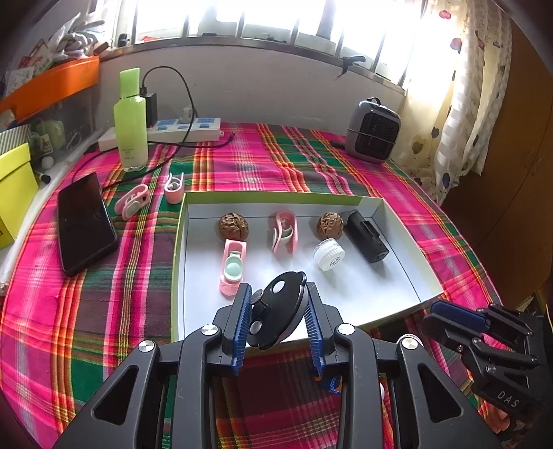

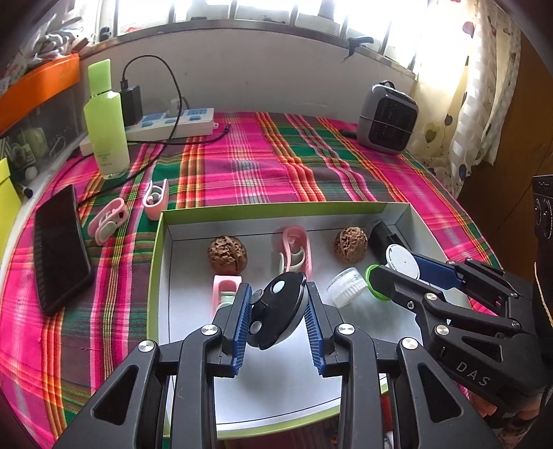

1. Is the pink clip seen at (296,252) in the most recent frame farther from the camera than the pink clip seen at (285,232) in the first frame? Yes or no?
No.
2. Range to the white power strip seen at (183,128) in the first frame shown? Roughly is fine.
32 cm.
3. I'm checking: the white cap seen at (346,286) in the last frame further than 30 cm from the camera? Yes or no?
No.
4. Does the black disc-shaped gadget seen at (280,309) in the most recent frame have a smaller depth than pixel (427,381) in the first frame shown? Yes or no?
No.
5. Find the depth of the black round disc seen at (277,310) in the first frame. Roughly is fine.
10 cm.
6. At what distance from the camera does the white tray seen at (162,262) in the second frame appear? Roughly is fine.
13 cm.
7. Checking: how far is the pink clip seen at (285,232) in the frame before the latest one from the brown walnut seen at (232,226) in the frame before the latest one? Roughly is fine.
5 cm.
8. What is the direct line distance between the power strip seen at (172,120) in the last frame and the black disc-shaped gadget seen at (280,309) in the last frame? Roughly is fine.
33 cm.
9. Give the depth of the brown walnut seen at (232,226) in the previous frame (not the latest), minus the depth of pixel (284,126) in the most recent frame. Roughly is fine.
-18 cm.
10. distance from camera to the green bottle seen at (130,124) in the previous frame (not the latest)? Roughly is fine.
21 cm.
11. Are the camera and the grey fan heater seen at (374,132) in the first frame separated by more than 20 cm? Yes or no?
Yes.
